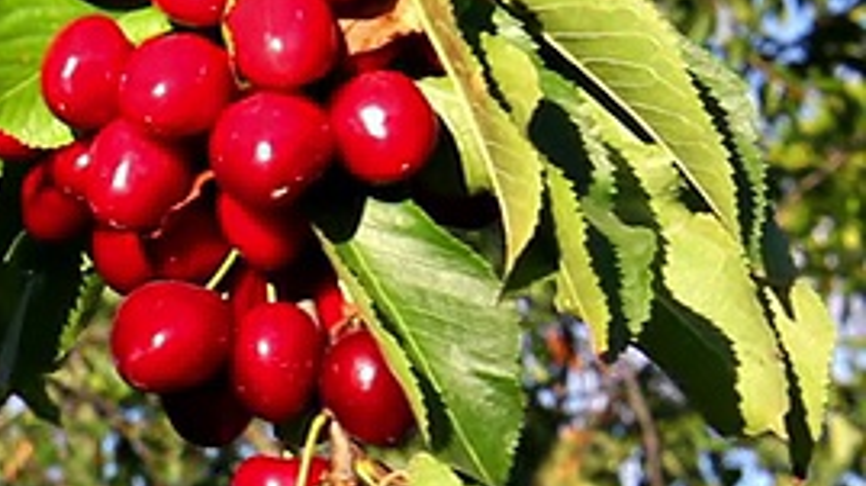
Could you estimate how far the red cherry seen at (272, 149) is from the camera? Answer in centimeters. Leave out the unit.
85.2
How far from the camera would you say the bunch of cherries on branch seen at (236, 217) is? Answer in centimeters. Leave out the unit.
88.4
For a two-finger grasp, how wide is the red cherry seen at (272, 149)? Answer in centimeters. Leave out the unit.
2.1
